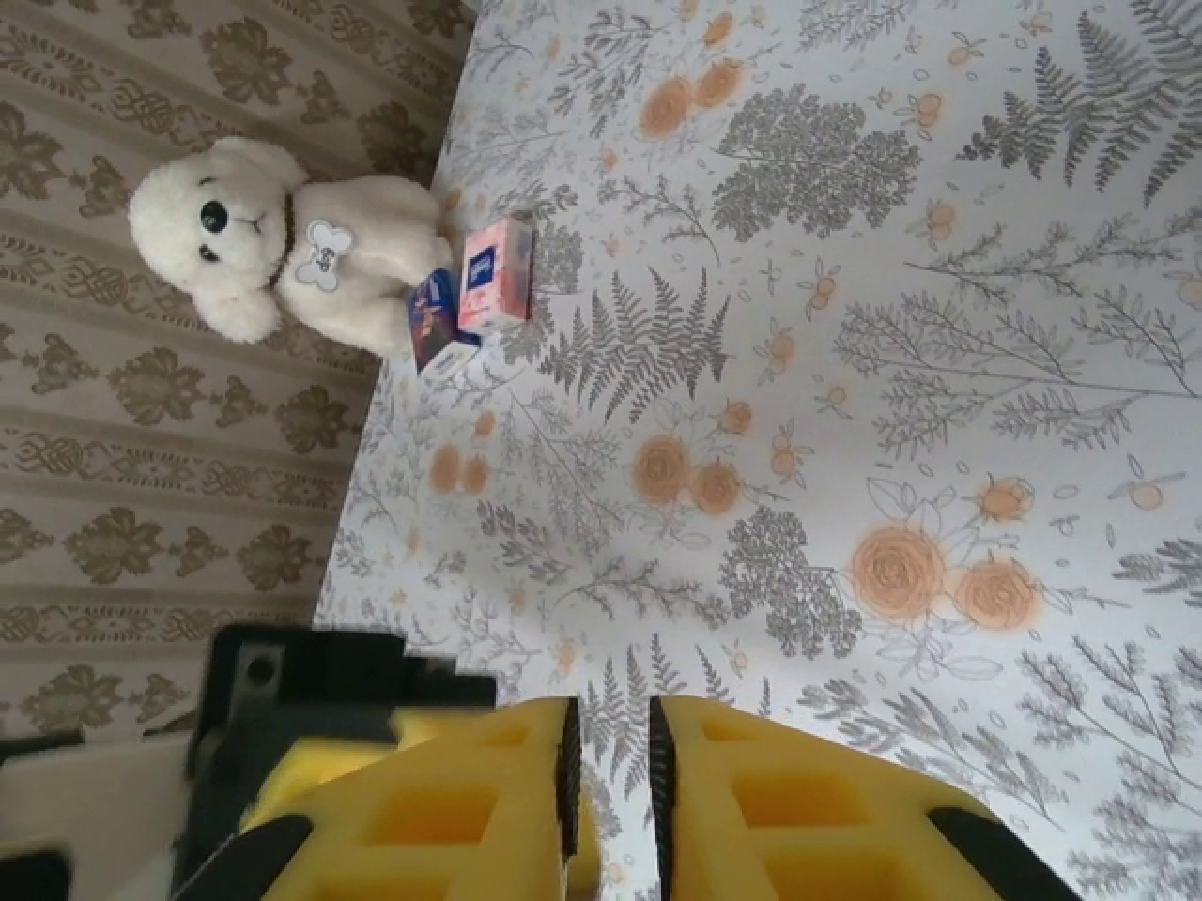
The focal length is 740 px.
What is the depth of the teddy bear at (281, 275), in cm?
59.9
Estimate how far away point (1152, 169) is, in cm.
28.2
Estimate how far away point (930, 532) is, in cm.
31.7
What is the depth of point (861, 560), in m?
0.34
